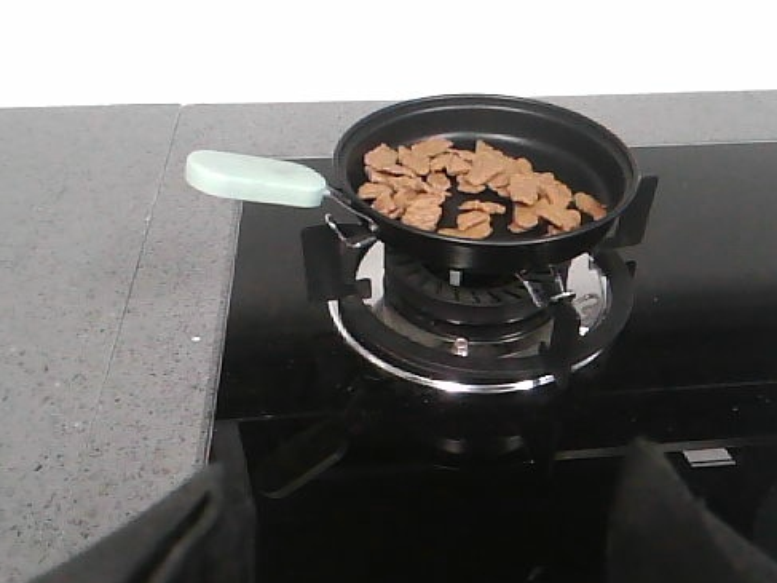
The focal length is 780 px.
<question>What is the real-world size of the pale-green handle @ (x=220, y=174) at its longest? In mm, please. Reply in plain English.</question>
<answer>Judging from the image, the pale-green handle @ (x=220, y=174) is about 61 mm long.</answer>
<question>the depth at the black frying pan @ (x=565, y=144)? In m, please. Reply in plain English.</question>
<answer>Relative to the camera, the black frying pan @ (x=565, y=144) sits at a depth of 0.463 m.</answer>
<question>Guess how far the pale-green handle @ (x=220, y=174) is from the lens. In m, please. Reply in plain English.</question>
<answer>The pale-green handle @ (x=220, y=174) lies at roughly 0.342 m from the camera.</answer>
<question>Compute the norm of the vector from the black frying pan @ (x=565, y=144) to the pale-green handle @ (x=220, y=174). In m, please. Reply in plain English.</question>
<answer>The direct distance between the black frying pan @ (x=565, y=144) and the pale-green handle @ (x=220, y=174) works out to 0.212 m.</answer>
